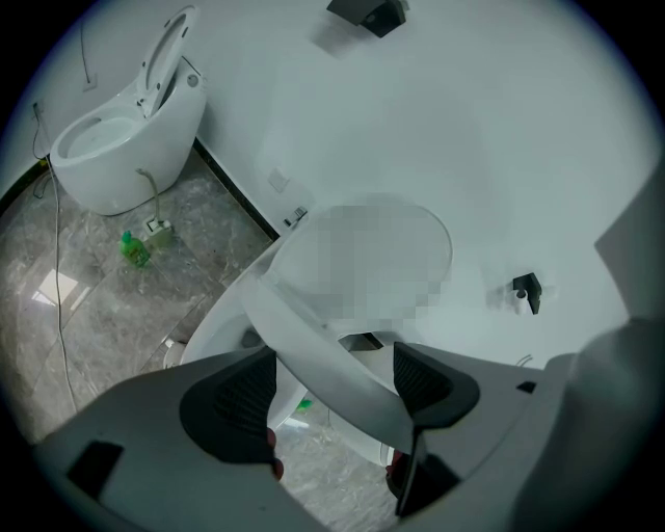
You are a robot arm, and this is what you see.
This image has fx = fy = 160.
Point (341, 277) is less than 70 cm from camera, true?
Yes
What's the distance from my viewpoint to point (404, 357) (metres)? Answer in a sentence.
The distance between the lens and point (404, 357) is 0.074 m.
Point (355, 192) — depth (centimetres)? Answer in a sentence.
The camera sees point (355, 192) at a depth of 53.0 cm.
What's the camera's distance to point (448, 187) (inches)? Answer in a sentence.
Relative to the camera, point (448, 187) sits at a depth of 15.2 in.
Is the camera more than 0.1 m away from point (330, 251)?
Yes
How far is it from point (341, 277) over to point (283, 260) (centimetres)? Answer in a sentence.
Point (341, 277) and point (283, 260) are 14.5 cm apart.
